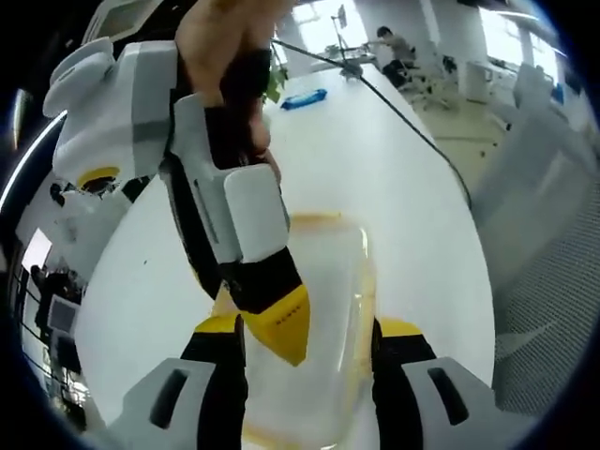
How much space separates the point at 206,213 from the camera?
0.066m

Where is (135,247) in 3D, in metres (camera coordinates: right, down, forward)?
(-0.484, 0.063, 0.406)

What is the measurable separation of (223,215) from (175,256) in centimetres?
33.3

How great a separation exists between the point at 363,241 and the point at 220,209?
18.3 cm

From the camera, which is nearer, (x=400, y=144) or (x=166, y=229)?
(x=400, y=144)

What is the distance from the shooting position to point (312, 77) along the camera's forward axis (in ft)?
3.994

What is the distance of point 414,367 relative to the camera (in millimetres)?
50

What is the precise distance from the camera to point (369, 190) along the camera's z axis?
0.267 meters

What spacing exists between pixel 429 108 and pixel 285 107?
2.598 metres

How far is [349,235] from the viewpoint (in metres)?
0.229

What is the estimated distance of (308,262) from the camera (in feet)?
0.734

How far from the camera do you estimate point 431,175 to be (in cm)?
24.8

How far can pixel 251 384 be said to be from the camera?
14.6 cm

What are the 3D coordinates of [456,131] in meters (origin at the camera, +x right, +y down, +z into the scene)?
(1.686, -1.055, 1.570)

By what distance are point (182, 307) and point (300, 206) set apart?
233mm

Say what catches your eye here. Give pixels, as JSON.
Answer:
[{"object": "clear container", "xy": [323, 309]}]

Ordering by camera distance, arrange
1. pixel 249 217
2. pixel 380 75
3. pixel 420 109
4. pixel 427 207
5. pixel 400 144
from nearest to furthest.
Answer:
pixel 249 217 → pixel 427 207 → pixel 400 144 → pixel 380 75 → pixel 420 109

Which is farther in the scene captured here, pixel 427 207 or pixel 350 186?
pixel 350 186
